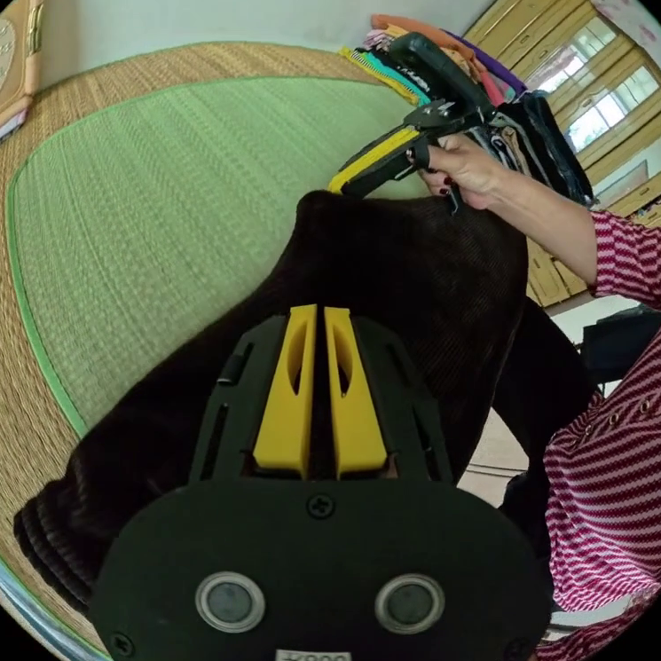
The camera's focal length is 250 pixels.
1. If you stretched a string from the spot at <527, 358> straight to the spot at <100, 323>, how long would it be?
64.5 centimetres
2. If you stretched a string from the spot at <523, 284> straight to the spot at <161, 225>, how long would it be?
58.1 centimetres
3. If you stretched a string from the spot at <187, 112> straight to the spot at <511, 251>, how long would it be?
63.0 centimetres
